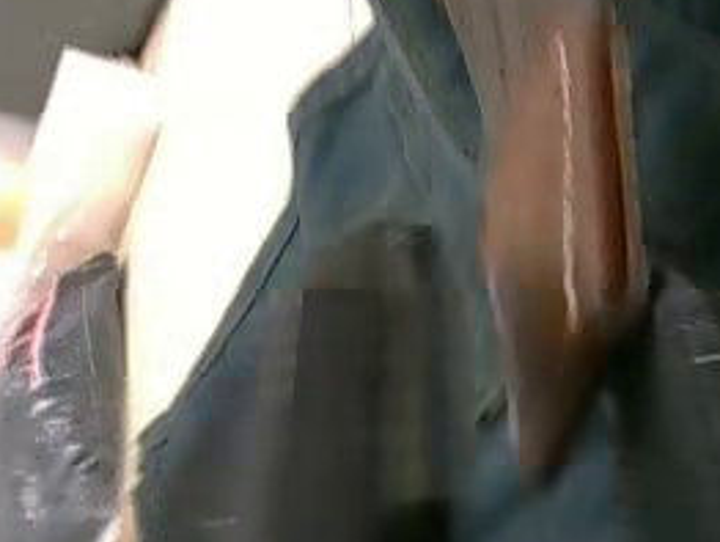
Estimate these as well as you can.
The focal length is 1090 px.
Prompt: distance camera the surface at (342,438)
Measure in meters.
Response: ~0.066 m.

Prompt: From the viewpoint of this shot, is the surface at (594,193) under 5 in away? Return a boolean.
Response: True

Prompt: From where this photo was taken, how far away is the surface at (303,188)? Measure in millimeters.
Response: ~368 mm.

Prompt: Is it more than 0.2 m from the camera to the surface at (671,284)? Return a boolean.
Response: False

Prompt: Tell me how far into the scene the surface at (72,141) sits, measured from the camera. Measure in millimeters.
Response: ~665 mm.

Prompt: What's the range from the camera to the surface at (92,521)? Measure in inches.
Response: ~19.9 in.

